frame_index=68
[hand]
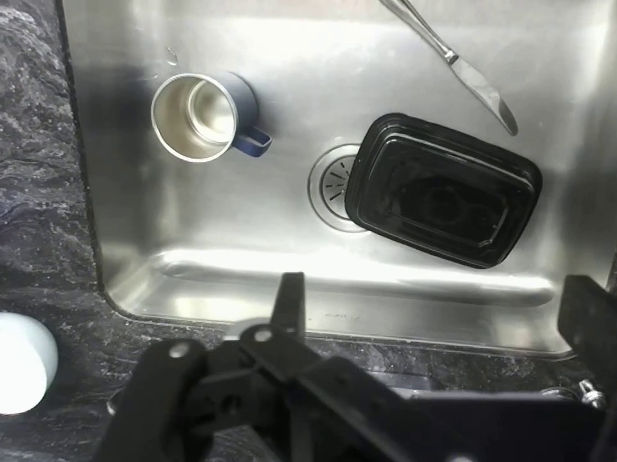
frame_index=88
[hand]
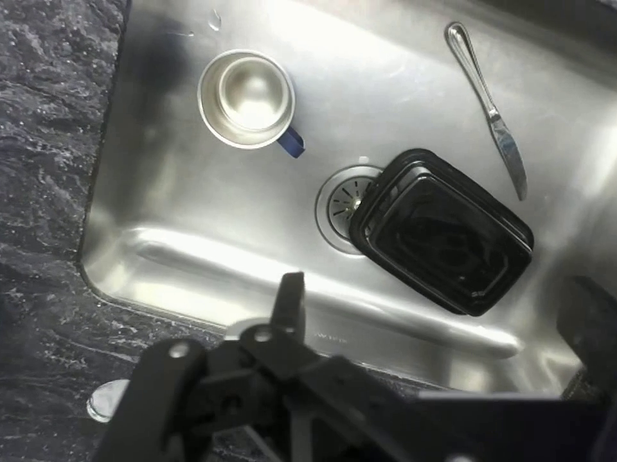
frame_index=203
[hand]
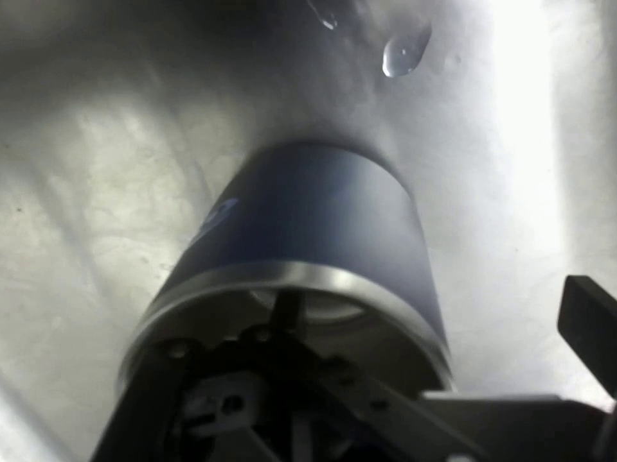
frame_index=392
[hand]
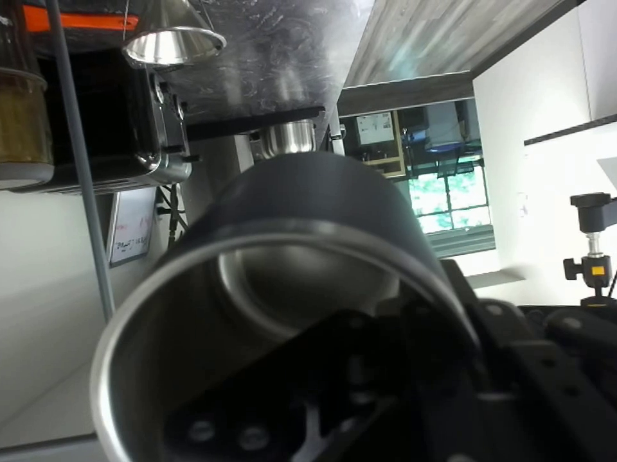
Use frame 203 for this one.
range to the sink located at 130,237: 214mm
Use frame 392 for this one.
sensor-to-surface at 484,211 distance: 5386mm
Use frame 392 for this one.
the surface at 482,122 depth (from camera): 4812mm
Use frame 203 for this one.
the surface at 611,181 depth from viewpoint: 174mm
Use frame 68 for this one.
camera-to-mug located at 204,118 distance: 548mm
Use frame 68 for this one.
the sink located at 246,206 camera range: 623mm
